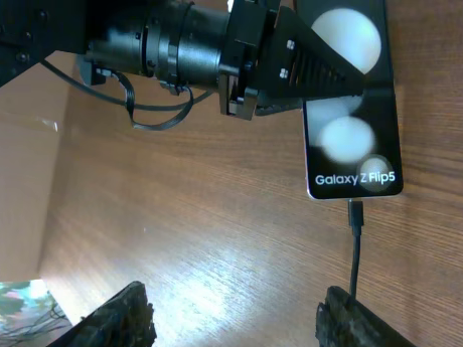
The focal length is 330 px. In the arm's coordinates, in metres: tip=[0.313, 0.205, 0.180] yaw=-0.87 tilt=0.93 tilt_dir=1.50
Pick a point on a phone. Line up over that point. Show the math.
Phone: pixel (353, 154)
Going straight down, the gripper lands at: (423, 263)
Error right in the image ≈ -0.031 m
Error up in the image ≈ 0.078 m
Image right, in the arm's axes = (cos(yaw), sin(yaw)) = (cos(-0.87), sin(-0.87)) = (0.645, -0.764)
Image up, in the arm's axes = (-sin(yaw), cos(yaw)) = (0.764, 0.645)
Move = error right × image right + error up × image up = -0.031 × (0.645, -0.764) + 0.078 × (0.764, 0.645) = (0.040, 0.074) m
Goal = tip + move = (0.313, 0.205) + (0.040, 0.074) = (0.353, 0.279) m
Distance to move = √(0.040² + 0.074²) = 0.084 m
Lined up before the move (within 0.02 m)? 0.084 ≥ 0.02, so no
